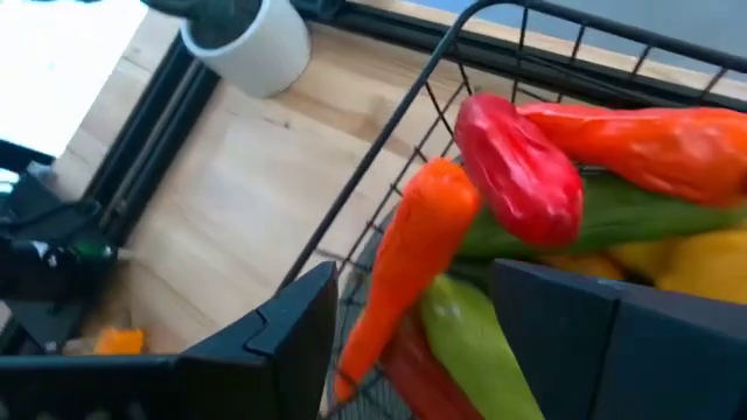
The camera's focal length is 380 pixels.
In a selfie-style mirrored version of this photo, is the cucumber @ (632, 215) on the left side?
Yes
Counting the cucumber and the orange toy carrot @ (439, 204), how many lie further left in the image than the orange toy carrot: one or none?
None
